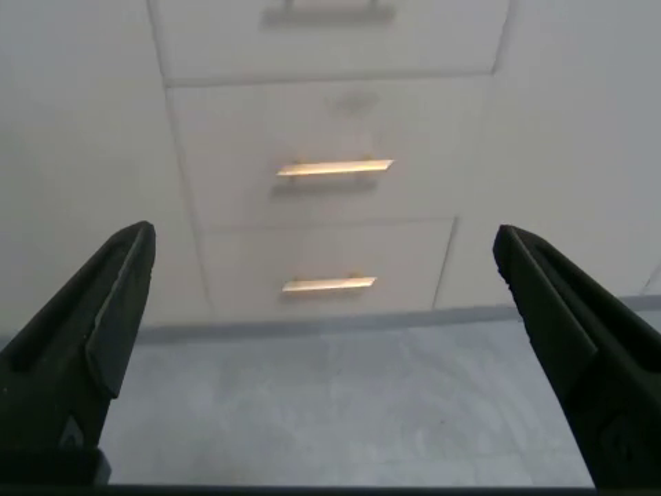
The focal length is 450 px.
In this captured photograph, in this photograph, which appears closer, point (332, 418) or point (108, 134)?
point (108, 134)

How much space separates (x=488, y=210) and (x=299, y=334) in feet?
1.386

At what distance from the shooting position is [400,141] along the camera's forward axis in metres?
0.661

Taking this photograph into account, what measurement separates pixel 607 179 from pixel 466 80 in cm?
34.0

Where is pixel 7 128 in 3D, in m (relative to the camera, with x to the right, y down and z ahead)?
(-0.418, -0.154, 0.547)

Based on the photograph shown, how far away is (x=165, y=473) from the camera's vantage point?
682 mm

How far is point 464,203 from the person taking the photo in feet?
2.500

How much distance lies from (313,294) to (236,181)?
29.5 centimetres

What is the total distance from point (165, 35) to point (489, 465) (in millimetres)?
798

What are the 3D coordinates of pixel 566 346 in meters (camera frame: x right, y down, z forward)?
(0.049, 0.020, 0.097)

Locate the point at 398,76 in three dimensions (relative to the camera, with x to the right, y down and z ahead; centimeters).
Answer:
(8.8, -22.4, 59.5)

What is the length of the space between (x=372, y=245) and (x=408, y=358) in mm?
249

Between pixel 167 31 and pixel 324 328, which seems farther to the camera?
pixel 324 328

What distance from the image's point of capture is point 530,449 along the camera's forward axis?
78.9 centimetres

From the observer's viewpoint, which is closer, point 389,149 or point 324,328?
point 389,149

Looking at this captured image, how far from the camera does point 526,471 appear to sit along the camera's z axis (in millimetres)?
760

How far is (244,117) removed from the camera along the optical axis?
59.5 centimetres

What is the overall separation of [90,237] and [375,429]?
571 mm

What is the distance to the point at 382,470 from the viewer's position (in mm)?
734

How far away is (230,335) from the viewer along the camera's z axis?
0.883 metres

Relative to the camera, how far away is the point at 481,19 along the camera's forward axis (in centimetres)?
56.3
